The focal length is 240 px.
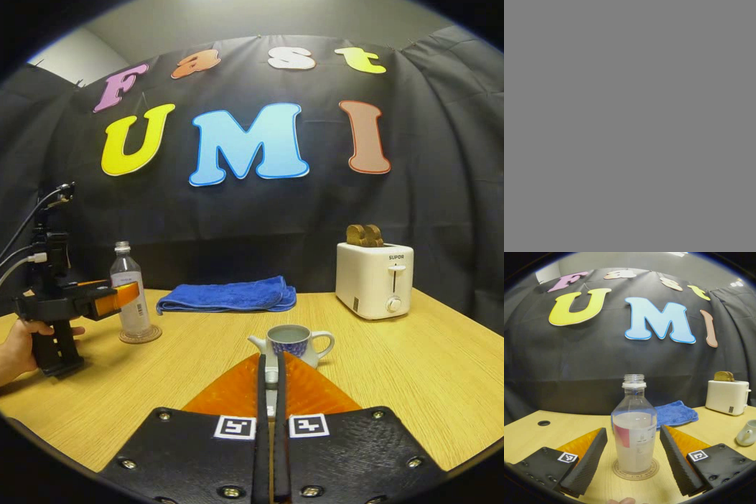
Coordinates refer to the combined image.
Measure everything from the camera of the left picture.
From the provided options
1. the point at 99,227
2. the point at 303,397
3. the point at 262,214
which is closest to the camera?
the point at 303,397

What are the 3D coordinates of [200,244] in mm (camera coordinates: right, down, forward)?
(-158, -26, 681)

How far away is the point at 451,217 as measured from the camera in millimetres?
498

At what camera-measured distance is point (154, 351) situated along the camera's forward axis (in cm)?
34.0

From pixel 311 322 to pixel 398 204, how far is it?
498 mm

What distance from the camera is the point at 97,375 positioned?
0.239m

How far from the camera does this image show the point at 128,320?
364 millimetres

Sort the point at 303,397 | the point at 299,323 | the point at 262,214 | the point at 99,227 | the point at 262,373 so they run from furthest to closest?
the point at 99,227 → the point at 262,214 → the point at 299,323 → the point at 262,373 → the point at 303,397

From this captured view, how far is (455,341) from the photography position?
25.1cm

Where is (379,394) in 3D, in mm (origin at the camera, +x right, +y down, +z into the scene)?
(150, 196, 194)

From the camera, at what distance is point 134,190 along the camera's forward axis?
67.7cm

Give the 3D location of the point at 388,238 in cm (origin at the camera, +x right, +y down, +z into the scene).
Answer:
(41.3, -4.8, 61.1)

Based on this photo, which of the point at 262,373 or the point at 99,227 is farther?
the point at 99,227

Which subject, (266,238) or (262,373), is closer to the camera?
(262,373)

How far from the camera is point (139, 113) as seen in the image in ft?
2.140

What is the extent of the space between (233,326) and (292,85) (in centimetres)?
86.3

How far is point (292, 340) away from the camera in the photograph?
0.919 ft

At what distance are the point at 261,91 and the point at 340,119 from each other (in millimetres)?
290

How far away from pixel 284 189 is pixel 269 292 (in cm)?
32.7

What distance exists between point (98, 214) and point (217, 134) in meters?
0.531

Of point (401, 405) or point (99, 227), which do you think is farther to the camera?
point (99, 227)

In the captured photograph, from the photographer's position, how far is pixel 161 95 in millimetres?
643

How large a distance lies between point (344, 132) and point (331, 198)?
26.2 cm
